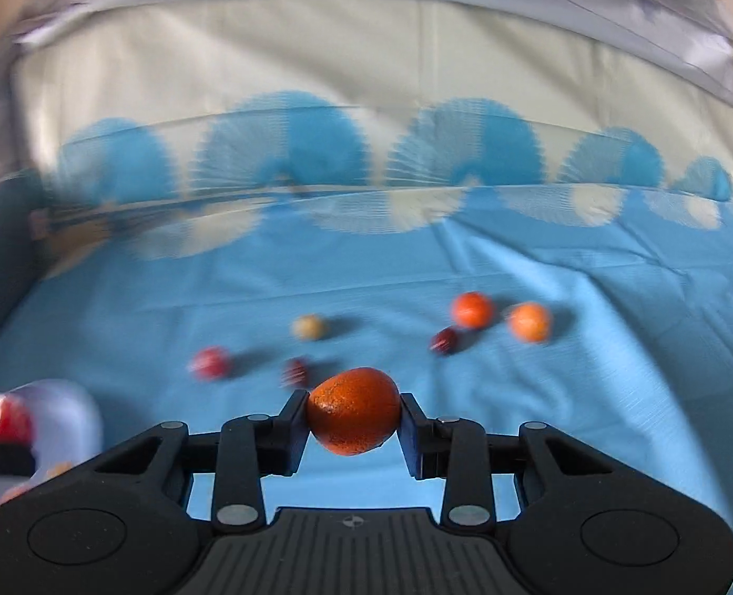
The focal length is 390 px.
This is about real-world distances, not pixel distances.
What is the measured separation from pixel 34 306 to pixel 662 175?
3.690 feet

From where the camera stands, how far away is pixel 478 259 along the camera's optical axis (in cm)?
45.4

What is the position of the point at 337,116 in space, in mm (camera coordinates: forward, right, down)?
(537, -41, -267)

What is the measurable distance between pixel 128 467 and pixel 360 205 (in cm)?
52.4

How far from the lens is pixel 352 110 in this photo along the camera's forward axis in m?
0.535

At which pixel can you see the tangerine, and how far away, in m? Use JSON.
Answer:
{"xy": [353, 410], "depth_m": 0.121}

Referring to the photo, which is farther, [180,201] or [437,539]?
[180,201]

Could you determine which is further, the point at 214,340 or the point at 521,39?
the point at 521,39

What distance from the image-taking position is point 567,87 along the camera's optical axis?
0.529 m

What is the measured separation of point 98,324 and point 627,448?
561 millimetres

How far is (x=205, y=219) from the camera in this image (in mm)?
566

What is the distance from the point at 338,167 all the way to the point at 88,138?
43.0cm

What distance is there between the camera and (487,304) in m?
0.367

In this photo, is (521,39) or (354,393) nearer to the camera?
(354,393)

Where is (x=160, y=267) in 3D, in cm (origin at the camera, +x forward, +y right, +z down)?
(48.7, -28.1, -4.2)

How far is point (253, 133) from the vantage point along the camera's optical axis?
53.4 centimetres

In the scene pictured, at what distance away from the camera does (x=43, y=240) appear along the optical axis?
0.522 meters

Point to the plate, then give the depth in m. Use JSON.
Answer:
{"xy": [68, 419], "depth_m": 0.269}

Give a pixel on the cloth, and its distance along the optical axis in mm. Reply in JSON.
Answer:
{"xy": [596, 403], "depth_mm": 284}

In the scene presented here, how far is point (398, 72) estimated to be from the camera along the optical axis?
0.516 meters
